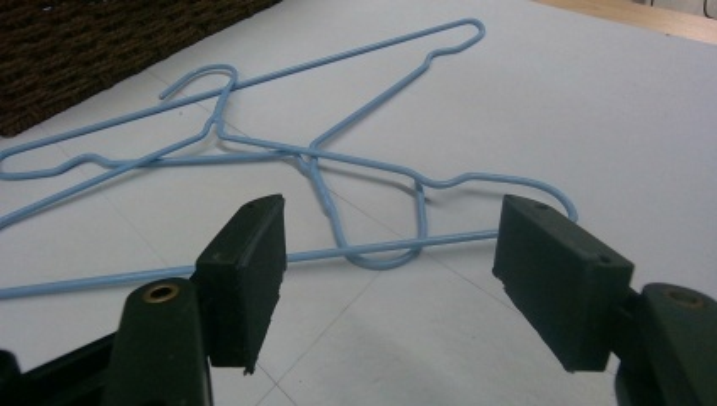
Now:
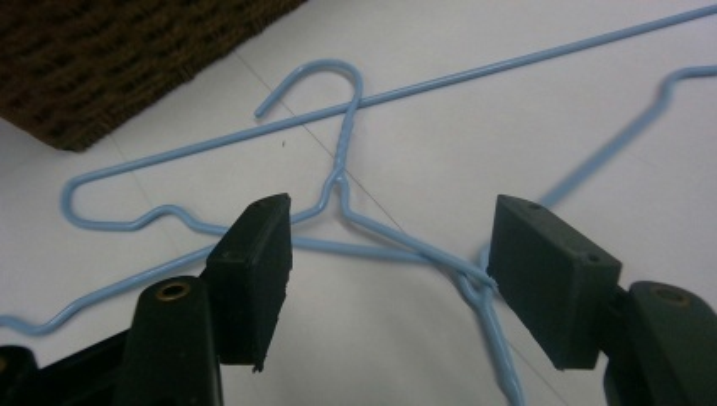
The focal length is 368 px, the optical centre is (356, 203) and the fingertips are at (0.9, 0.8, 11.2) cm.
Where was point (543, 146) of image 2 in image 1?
[355, 92]
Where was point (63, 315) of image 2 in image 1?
out of view
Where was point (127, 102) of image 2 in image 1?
[56, 97]
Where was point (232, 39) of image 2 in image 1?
[143, 59]
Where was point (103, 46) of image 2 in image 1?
[40, 52]
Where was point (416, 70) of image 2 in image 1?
[275, 66]
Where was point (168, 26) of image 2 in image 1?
[92, 44]
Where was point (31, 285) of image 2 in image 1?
out of view
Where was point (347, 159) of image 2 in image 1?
[226, 115]
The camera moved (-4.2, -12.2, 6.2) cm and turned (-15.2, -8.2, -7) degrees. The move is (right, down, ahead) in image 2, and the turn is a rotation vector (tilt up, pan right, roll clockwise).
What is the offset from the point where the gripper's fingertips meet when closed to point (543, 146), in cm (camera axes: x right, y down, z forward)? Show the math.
Match in image 1: (355, 92)
Lens distortion: small
Without the rotation = (355, 92) rotated by (15.2, 8.2, 7) degrees = (434, -25)
Disparity in y = -25 - 146 = -171 px
Pixels from centre = -25 - 203 = -228 px
Depth = (focal length × move down - pixels from centre × move ahead) / disparity = (368 × (-12.2) - (-228) × 6.2) / (-171) = (-4489.6 - (-1413.6)) / (-171) = -3076 / (-171) = 18.0 cm
Right of the camera = (x - centre x) × depth / focal length = (543 - 356) × 18.0 / 368 = 9.1 cm
Down from the camera = (y - centre y) × depth / focal length = (146 - 203) × 18.0 / 368 = -2.8 cm
Offset = (right, down, depth) - fingertips = (9.1, -2.8, 18.0) - (0.9, 0.8, 11.2) = (8.2, -3.6, 6.8) cm
If I closed now, would that point be between the fingertips? no
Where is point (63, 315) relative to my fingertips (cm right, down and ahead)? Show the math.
Match in image 1: out of view, so can't triangulate
Estimated depth ≈ 17.3 cm
Right of the camera = (x - centre x) × depth / focal length = (63 - 356) × 17.3 / 368 = -13.8 cm
Down from the camera = (y - centre y) × depth / focal length = (315 - 203) × 17.3 / 368 = 5.3 cm
Offset = (right, down, depth) - fingertips = (-13.8, 5.3, 17.3) - (0.9, 0.8, 11.2) = (-14.7, 4.5, 6.1) cm
If I closed now, would that point be between the fingertips? no
